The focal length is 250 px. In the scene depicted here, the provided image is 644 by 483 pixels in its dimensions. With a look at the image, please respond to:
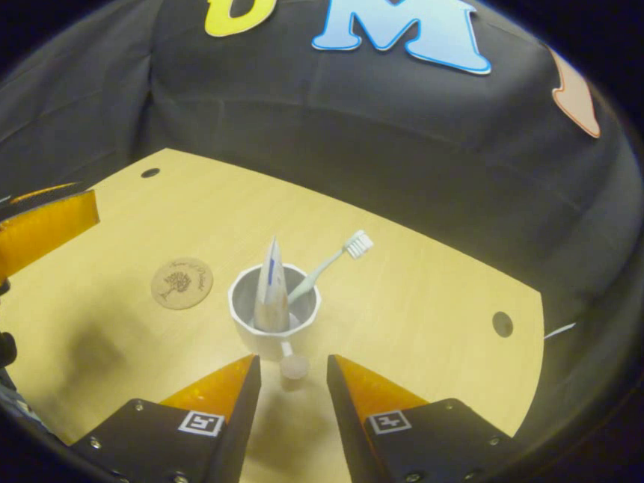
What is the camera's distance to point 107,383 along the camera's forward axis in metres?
0.15

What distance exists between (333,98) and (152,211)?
0.45m

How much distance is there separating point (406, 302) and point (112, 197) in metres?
0.65

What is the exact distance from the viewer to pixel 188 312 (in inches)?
9.98

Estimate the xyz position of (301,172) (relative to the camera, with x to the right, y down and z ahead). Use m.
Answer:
(-0.047, -0.194, 0.584)

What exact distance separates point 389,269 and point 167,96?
2.857ft

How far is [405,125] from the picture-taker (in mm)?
404

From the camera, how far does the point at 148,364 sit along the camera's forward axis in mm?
186

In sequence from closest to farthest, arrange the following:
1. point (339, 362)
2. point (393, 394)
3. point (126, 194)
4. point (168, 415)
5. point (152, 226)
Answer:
point (168, 415) → point (393, 394) → point (339, 362) → point (152, 226) → point (126, 194)

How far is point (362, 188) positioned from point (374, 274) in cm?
26.1

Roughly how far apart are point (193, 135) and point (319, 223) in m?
0.57

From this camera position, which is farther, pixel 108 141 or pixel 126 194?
pixel 108 141

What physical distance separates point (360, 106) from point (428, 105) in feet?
0.45

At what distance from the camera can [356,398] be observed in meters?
0.09

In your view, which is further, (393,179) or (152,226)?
(393,179)

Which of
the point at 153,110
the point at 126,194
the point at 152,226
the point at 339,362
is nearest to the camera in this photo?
the point at 339,362

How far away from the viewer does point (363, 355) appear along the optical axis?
0.24m

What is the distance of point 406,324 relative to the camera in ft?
0.94

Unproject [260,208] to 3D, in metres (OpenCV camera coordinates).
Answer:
(-0.111, -0.072, 0.442)

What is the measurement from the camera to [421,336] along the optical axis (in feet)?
0.90

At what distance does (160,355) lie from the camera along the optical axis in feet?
0.66

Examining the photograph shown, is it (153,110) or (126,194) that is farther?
(153,110)

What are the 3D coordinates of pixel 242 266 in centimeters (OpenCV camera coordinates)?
(-10.9, 3.8, 32.6)
